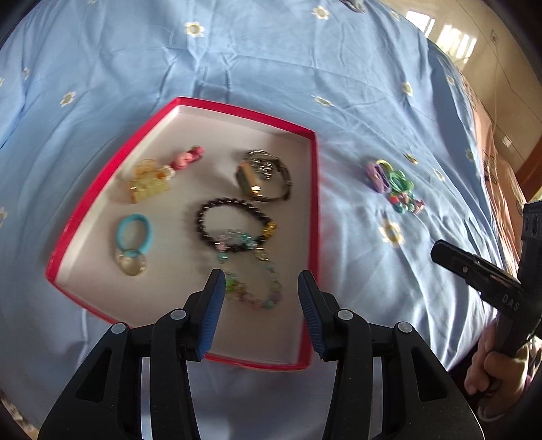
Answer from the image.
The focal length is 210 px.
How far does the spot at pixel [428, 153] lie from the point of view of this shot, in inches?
16.5 inches or so.
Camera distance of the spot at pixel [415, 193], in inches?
I'd say 11.0 inches.
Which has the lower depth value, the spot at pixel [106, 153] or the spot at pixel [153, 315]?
The spot at pixel [153, 315] is nearer the lens.
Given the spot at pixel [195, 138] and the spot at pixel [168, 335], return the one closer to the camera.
Closer: the spot at pixel [168, 335]
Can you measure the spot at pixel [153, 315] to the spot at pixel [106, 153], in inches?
That's roughly 8.0 inches.
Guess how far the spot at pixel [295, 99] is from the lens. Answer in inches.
About 13.7 inches.
